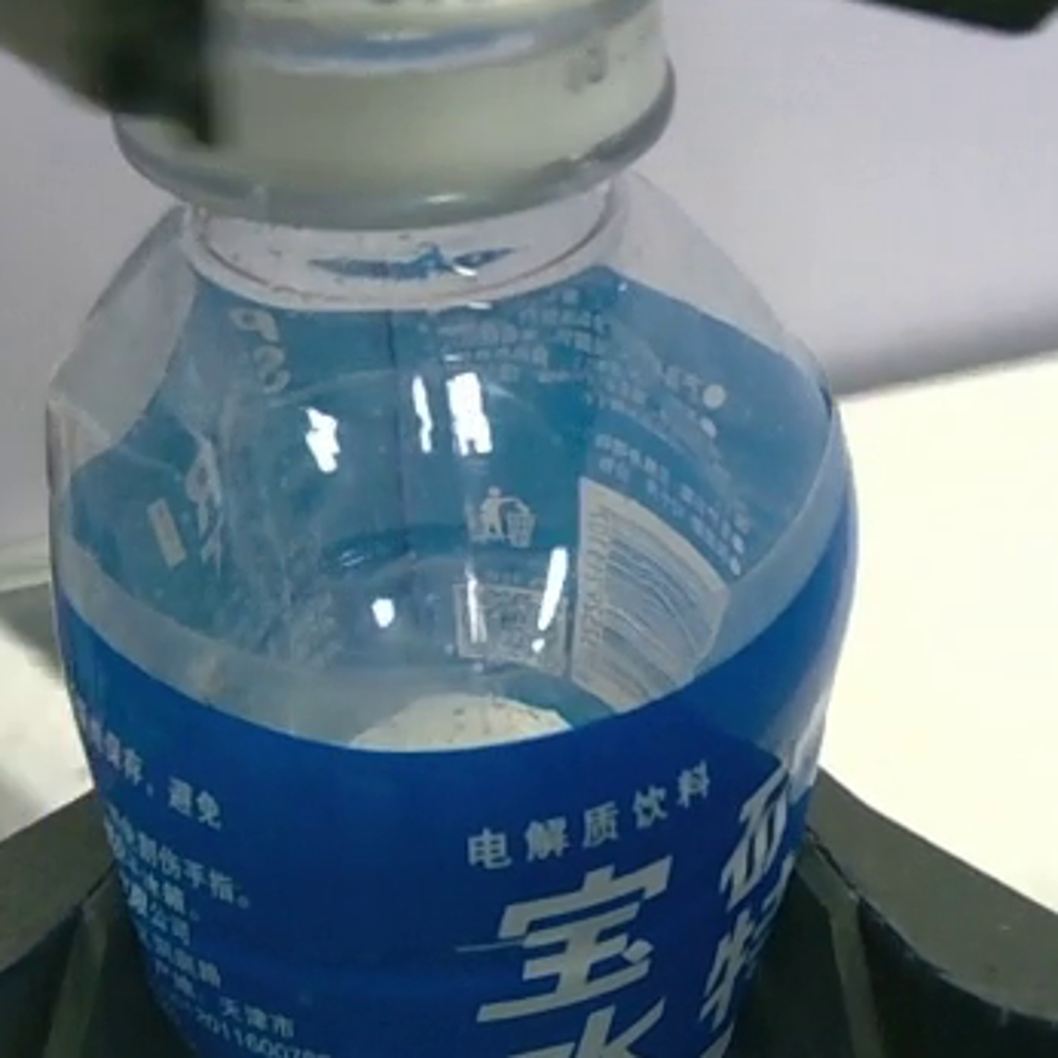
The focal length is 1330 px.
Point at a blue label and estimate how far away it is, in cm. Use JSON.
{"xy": [454, 924], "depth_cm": 7.8}
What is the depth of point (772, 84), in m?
0.68
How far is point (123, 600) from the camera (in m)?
0.08
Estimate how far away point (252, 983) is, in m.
0.08
